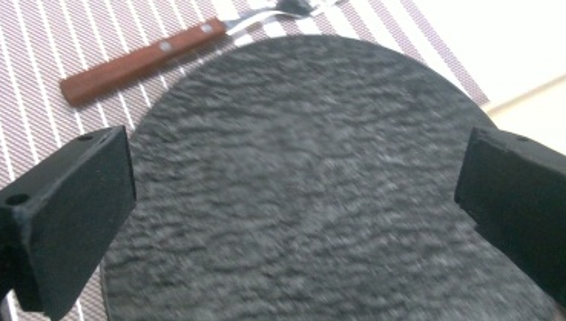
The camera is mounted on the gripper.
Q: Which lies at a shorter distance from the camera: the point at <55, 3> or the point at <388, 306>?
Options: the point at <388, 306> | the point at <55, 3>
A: the point at <388, 306>
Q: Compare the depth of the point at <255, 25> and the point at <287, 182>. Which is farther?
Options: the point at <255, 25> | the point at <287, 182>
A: the point at <255, 25>
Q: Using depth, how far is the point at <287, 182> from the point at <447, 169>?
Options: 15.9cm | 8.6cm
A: 8.6cm
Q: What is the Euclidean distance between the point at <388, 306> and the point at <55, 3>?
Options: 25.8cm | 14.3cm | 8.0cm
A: 25.8cm
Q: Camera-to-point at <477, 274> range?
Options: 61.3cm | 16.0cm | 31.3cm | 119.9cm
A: 16.0cm
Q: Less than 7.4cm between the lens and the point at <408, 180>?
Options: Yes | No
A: No
